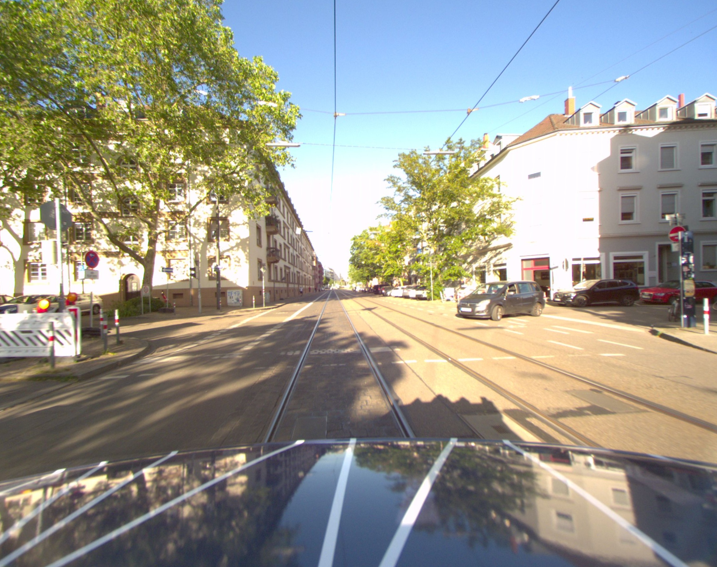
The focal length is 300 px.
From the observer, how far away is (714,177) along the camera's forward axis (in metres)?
21.4

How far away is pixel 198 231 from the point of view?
2422 centimetres

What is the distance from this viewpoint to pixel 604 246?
21.6 metres

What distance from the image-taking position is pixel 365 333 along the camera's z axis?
1033 cm

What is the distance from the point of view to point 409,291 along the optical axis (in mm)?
33558

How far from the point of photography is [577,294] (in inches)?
703

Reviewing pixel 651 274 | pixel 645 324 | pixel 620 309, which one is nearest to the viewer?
pixel 645 324

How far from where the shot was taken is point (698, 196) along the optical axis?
2138 cm

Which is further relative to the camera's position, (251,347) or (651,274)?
(651,274)

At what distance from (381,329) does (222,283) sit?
58.5 feet

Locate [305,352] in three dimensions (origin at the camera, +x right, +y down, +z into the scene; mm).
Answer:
(-1404, 1791, 7678)

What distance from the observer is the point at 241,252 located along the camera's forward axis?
2449cm

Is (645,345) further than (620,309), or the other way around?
(620,309)

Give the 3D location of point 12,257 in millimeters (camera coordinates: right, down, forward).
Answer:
(-27395, -2043, 23022)

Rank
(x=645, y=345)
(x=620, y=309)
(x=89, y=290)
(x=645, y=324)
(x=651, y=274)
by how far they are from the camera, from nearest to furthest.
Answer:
1. (x=645, y=345)
2. (x=645, y=324)
3. (x=620, y=309)
4. (x=651, y=274)
5. (x=89, y=290)

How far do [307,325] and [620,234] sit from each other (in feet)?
75.3

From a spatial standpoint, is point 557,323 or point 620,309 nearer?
point 557,323

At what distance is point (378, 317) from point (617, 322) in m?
10.1

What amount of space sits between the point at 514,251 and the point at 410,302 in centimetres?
968

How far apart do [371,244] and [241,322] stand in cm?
2801

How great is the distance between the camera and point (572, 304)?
1781 cm

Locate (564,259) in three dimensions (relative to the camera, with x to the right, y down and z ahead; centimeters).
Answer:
(1470, -174, 2169)

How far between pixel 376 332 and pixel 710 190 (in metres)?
27.3
